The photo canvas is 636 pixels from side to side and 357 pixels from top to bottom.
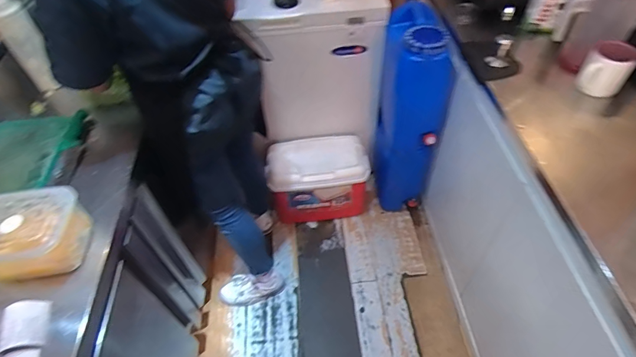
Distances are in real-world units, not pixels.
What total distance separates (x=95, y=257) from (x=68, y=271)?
49 millimetres

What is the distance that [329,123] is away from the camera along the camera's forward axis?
151.1 cm

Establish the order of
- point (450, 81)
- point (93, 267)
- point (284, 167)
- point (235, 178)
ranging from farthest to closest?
point (284, 167) → point (235, 178) → point (450, 81) → point (93, 267)

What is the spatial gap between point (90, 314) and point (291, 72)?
2.939ft

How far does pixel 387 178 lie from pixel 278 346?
2.587 feet

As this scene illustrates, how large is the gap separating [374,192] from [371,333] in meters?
0.60

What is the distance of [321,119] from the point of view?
4.886 ft

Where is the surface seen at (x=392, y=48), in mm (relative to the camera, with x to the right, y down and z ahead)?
(253, -442, 1287)

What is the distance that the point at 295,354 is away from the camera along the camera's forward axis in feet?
4.41

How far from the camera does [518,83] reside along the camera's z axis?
1.24 meters

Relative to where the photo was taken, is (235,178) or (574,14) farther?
(235,178)

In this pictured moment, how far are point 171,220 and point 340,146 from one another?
0.67m

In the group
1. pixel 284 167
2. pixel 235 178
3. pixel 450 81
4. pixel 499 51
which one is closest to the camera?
pixel 499 51

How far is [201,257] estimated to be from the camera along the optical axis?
1562 mm

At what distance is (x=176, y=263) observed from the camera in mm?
1151

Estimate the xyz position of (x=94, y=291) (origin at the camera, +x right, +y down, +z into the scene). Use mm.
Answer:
(-436, 221, 738)

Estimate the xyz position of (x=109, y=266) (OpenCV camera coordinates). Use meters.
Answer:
(-0.419, 0.177, 0.762)

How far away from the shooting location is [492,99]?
965 mm

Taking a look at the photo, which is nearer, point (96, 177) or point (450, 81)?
point (96, 177)

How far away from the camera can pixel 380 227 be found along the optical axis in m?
1.64

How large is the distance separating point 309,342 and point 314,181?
0.59 metres

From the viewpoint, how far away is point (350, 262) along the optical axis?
1.54 m

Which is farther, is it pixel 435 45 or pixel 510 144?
pixel 435 45
